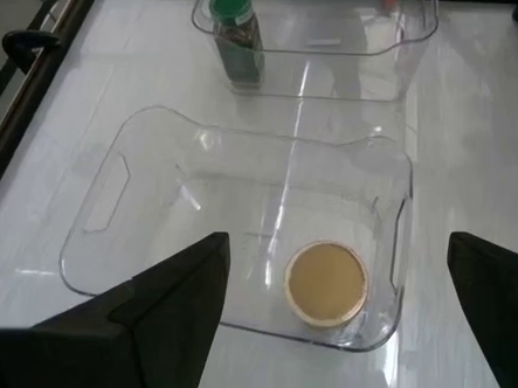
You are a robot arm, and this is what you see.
The tan-lidded spice jar is approximately 56 mm in width.
